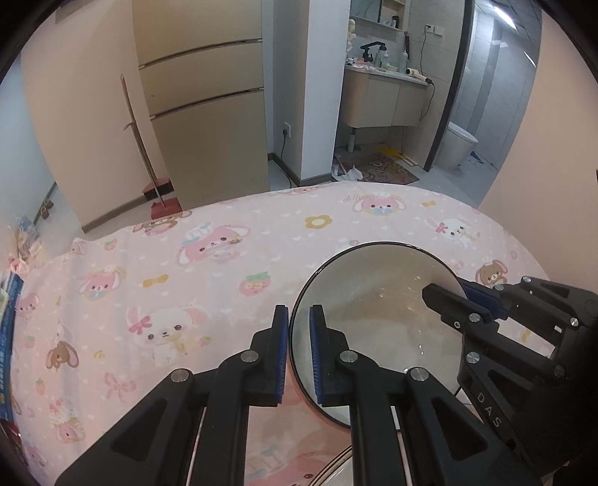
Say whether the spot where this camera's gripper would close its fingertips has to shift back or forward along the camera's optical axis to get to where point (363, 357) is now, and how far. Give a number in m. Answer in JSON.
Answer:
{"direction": "back", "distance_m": 0.053}

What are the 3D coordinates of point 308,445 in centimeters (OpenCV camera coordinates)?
(0.8, 15.5, 13.7)

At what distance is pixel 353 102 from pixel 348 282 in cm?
143.9

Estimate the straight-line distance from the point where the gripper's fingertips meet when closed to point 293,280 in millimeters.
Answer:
107

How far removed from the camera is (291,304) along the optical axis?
0.220 m

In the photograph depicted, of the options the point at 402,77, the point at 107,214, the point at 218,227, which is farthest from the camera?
the point at 107,214

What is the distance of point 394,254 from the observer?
0.468 feet

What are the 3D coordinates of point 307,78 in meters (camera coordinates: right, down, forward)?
(0.041, -0.893, 0.930)

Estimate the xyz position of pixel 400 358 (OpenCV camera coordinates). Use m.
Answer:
(0.075, 0.078, 0.144)

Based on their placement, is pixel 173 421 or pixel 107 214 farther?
pixel 107 214

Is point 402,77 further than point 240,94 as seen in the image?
Yes

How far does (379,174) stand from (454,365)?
71.07 inches

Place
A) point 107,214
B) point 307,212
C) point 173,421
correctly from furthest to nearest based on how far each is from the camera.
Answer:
point 107,214 > point 307,212 > point 173,421

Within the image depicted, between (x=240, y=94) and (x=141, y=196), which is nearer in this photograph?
(x=240, y=94)

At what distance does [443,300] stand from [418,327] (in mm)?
34

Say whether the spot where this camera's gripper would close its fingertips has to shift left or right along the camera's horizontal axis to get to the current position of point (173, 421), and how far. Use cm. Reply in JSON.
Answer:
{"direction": "left", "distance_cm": 3.6}

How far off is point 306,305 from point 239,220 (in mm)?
194

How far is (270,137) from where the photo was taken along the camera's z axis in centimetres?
157.8

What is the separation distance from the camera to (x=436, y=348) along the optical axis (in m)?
0.131

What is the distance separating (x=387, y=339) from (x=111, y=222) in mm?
1818

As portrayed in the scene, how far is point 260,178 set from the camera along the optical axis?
4.018 feet

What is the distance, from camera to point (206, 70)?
2.141 ft

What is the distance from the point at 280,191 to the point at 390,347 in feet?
0.857

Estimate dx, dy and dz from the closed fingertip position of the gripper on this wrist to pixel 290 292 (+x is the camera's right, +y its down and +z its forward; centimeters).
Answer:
(-0.8, 0.5, 9.8)

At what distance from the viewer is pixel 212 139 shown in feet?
2.981

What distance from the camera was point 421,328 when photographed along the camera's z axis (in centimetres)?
14.4

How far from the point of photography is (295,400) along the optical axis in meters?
0.163
